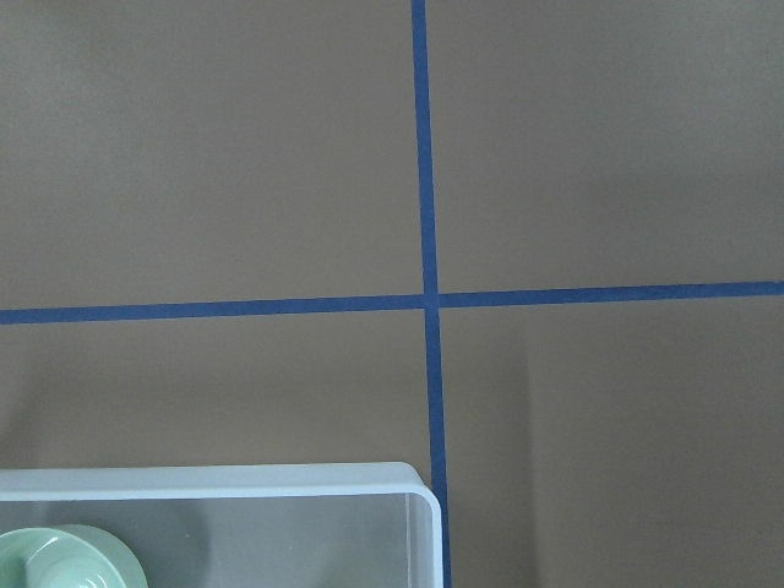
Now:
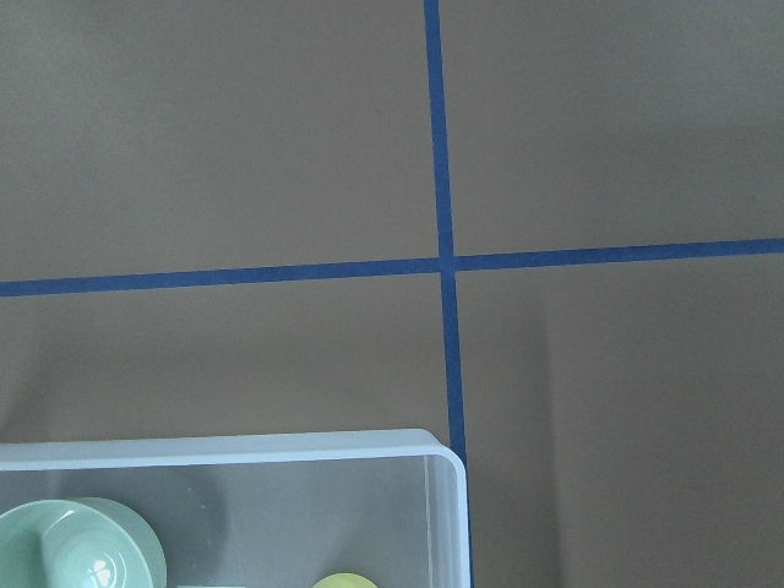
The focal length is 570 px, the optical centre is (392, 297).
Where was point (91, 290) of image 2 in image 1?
[83, 320]
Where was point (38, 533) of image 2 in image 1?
[23, 560]
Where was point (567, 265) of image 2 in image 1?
[547, 304]
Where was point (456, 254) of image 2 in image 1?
[440, 291]
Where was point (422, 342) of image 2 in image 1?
[405, 377]
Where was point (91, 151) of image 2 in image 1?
[87, 184]
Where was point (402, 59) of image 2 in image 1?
[391, 103]
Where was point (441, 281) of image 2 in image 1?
[425, 317]
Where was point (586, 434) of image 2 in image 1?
[564, 470]
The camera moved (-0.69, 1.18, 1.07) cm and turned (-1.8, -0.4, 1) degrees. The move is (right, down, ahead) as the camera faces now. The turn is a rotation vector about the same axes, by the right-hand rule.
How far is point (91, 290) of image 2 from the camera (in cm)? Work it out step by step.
Match in image 1: (83, 320)
Lens distortion: small
Corrected for the turn = (83, 320) rotated by (1.8, 0.4, -1) degrees = (89, 307)
Shift in y = 307 - 290 = 17 px
Pixels from centre = 307 - 297 = 10 px
Depth = (focal length × move down - pixels from centre × move ahead) / shift = (570 × 1.18 - 10 × 1.07) / 17 = (672.6 - 10.7) / 17 = 661.9 / 17 = 38.9 cm
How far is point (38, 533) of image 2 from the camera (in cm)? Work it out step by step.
Match in image 1: (23, 560)
Lens distortion: small
Corrected for the turn = (23, 560) rotated by (1.8, 0.4, -1) degrees = (38, 544)
Shift in y = 544 - 533 = 11 px
Pixels from centre = 544 - 297 = 247 px
Depth = (focal length × move down - pixels from centre × move ahead) / shift = (570 × 1.18 - 247 × 1.07) / 11 = (672.6 - 264.29) / 11 = 408.31 / 11 = 37.1 cm
